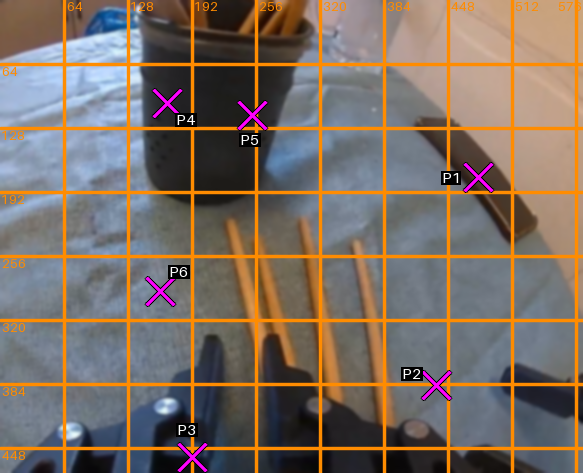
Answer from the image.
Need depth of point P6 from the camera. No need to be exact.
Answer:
approximately 13 cm
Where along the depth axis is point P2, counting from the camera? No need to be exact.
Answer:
approximately 14 cm
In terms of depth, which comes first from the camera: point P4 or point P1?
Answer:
point P4
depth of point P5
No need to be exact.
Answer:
approximately 14 cm
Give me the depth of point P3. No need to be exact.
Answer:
approximately 6 cm
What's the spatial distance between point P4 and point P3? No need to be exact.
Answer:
approximately 13 cm
